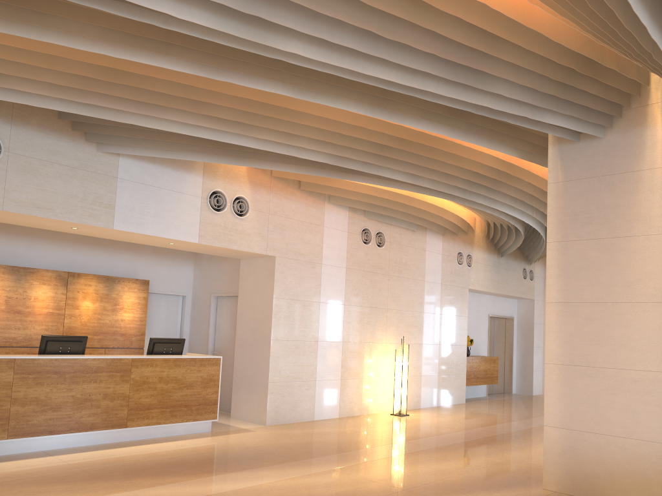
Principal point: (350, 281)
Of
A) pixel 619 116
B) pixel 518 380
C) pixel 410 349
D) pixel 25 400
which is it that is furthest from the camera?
pixel 518 380

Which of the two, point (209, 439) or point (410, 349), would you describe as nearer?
point (209, 439)

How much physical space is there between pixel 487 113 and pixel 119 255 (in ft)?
22.8

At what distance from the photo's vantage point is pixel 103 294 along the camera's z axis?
30.0 ft

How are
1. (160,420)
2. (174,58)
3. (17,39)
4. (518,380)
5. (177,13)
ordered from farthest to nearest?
(518,380) > (160,420) > (17,39) > (174,58) > (177,13)

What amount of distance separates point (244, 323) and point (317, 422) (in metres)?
1.99

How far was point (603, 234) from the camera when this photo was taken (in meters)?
5.59

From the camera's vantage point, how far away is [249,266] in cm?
935

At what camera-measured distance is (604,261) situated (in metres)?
5.55

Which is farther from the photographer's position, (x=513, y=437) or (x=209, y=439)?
(x=513, y=437)

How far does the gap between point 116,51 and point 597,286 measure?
186 inches

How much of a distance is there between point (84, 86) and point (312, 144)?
2.44 m

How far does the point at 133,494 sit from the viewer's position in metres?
4.94

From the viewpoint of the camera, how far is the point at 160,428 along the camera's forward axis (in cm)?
746

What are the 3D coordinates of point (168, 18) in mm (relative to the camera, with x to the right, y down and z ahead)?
(-1258, -1813, 3953)

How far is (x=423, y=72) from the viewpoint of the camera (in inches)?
187

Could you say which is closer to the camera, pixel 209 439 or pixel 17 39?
pixel 17 39

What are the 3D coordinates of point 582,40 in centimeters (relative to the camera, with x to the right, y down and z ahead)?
(196, -205, 487)

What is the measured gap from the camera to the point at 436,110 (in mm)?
5616

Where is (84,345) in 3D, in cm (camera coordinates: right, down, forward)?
(-329, 79, 709)

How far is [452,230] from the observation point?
12347mm

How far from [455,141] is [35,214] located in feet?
16.4

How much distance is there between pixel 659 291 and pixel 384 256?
614 cm
